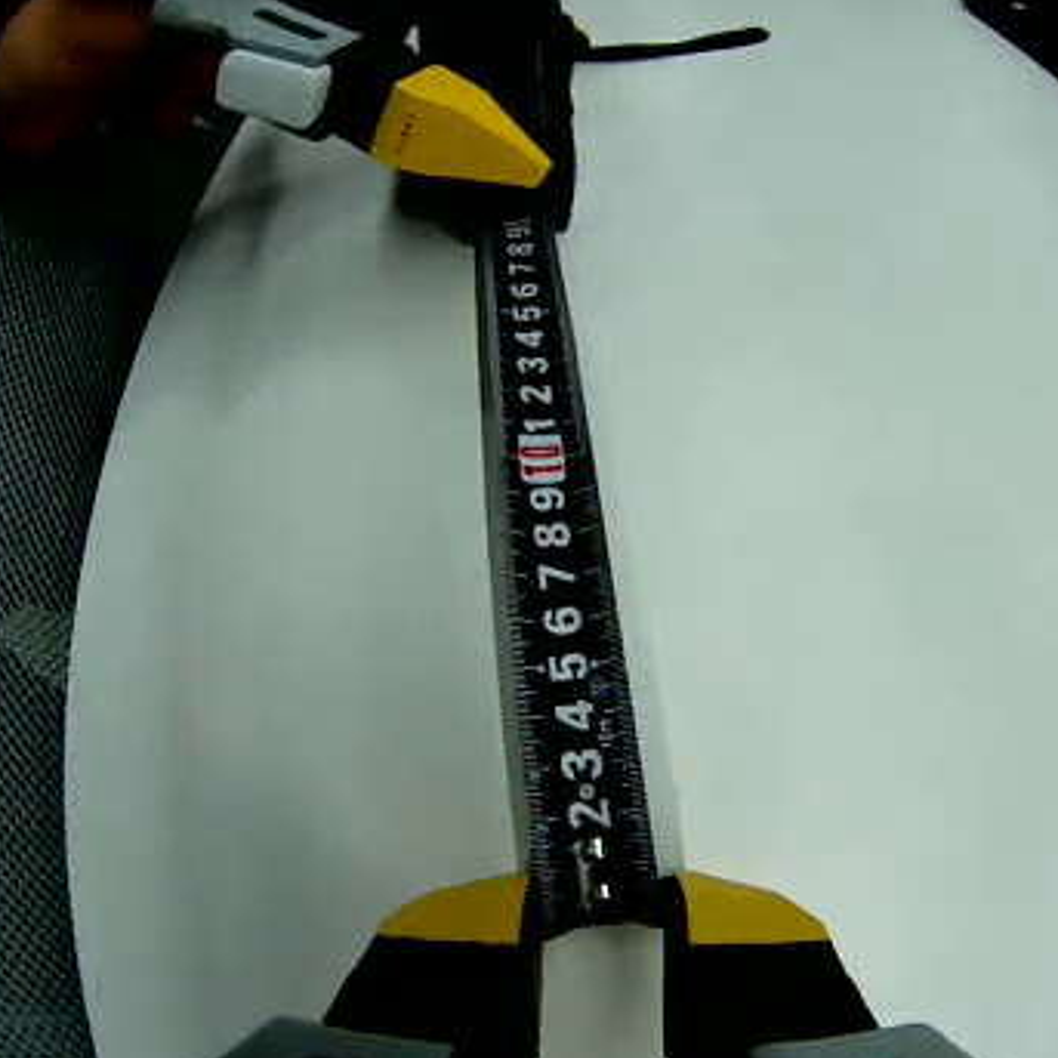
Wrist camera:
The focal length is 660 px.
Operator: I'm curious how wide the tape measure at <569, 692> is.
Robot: 23 mm
